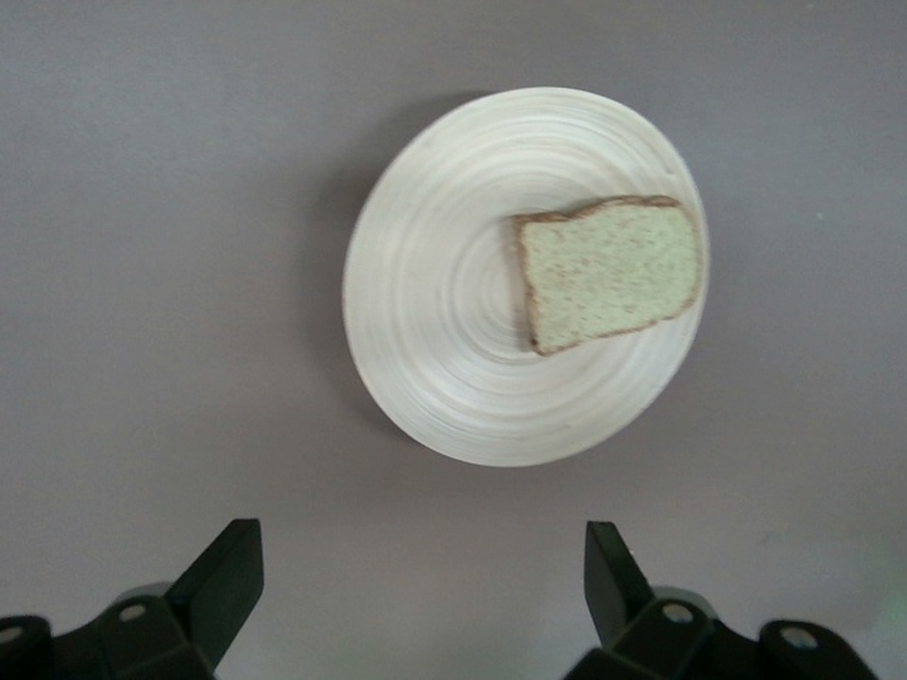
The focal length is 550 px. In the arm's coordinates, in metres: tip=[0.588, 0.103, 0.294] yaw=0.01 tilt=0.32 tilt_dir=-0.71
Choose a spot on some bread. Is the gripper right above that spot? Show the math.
Bread: pixel (612, 268)
Where the gripper would land: (358, 330)
Error right in the image ≈ 0.203 m
Error up in the image ≈ 0.036 m
Image right, in the arm's axes = (cos(yaw), sin(yaw)) = (cos(0.01), sin(0.01)) = (1.000, 0.010)
Image up, in the arm's axes = (-sin(yaw), cos(yaw)) = (-0.010, 1.000)
Move = error right × image right + error up × image up = 0.203 × (1.000, 0.010) + 0.036 × (-0.010, 1.000) = (0.203, 0.038) m
New position = tip + move = (0.588, 0.103) + (0.203, 0.038) = (0.791, 0.141) m
Length of the move = √(0.203² + 0.038²) = 0.207 m
Lined up (within 0.02 m)? 0.207 ≥ 0.02, so no
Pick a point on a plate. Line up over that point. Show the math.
Plate: pixel (435, 322)
Where the gripper would land: (358, 330)
Error right in the image ≈ 0.063 m
Error up in the image ≈ -0.005 m
Image right, in the arm's axes = (cos(yaw), sin(yaw)) = (cos(0.01), sin(0.01)) = (1.000, 0.010)
Image up, in the arm's axes = (-sin(yaw), cos(yaw)) = (-0.010, 1.000)
Move = error right × image right + error up × image up = 0.063 × (1.000, 0.010) + (-0.005) × (-0.010, 1.000) = (0.063, -0.004) m
New position = tip + move = (0.588, 0.103) + (0.063, -0.004) = (0.651, 0.099) m
Length of the move = √(0.063² + (-0.004)²) = 0.063 m
Lined up to begin with (within 0.02 m)? 0.063 ≥ 0.02, so no
